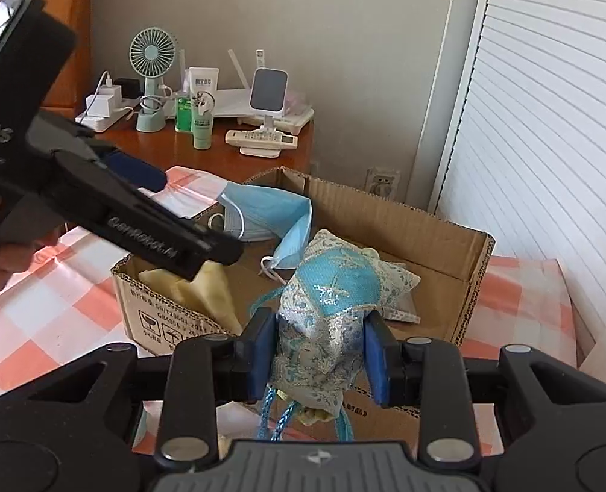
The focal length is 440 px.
distance from camera to the surface at column 562, row 62: 52.4 cm
depth at the surface at column 345, row 11: 92.2 cm
farther from viewpoint the surface at column 65, row 386 vs the surface at column 564, row 182: the surface at column 564, row 182
depth reading for the surface at column 147, row 316: 33.2 cm
